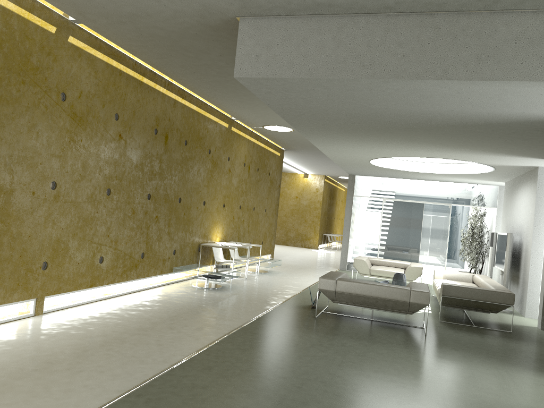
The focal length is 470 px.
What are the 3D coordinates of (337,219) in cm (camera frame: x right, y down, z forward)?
(356, 82, 2554)

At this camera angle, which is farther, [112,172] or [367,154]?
[367,154]

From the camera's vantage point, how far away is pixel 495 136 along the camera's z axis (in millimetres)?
6269

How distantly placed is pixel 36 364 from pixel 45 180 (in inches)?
84.3

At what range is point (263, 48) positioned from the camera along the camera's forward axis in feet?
15.2

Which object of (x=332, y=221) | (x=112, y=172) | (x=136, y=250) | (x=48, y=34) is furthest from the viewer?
(x=332, y=221)

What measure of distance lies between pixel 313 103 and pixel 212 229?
15.6 ft

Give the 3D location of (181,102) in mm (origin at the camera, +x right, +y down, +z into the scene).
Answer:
(-1508, -1704, 7889)

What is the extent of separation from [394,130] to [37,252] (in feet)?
15.6

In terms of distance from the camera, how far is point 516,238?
9670mm

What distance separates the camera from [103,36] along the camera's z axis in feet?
18.6

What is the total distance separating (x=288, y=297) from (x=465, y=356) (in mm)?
3249

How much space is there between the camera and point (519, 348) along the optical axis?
598 centimetres

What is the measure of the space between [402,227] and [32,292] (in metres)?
9.88

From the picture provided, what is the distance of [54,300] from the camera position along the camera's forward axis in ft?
18.0

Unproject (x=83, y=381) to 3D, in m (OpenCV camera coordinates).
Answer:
(-1.40, 1.32, 3.51)

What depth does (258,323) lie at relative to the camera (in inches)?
231

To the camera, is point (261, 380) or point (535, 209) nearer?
point (261, 380)

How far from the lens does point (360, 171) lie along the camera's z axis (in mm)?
12186

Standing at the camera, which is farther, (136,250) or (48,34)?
(136,250)

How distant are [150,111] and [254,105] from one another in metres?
2.20

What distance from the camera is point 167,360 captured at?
4168mm

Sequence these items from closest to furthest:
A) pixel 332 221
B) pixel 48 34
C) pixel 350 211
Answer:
1. pixel 48 34
2. pixel 350 211
3. pixel 332 221
